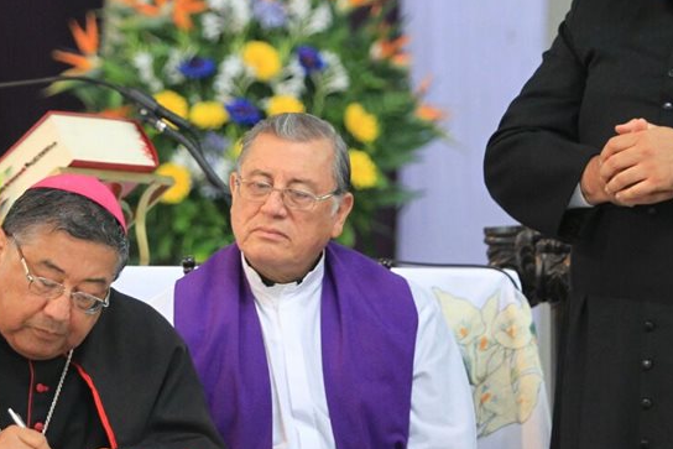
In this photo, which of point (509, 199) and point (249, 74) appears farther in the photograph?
point (249, 74)

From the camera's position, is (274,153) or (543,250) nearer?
(274,153)

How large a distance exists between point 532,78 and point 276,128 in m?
0.55

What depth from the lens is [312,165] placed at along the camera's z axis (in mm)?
7556

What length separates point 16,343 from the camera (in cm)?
689

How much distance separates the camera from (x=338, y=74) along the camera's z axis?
10.6m

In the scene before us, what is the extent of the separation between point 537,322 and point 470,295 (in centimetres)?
293

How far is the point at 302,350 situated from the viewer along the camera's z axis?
26.2ft

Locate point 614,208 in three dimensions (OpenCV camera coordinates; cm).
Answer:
(44, -3, 703)

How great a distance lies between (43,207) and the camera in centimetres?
676

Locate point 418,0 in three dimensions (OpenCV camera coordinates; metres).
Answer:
(0.30, -0.81, 15.88)

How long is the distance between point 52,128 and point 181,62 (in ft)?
7.92

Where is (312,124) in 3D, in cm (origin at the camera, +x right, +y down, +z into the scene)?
(-4, -18, 772)

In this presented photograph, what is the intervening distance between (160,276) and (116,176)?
41 cm

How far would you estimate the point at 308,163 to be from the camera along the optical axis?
756 centimetres

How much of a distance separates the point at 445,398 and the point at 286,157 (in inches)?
24.7

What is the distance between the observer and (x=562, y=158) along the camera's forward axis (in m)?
7.02

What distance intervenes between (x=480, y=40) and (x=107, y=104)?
14.7ft

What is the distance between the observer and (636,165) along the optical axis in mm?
6683

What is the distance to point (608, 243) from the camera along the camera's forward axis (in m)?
7.05
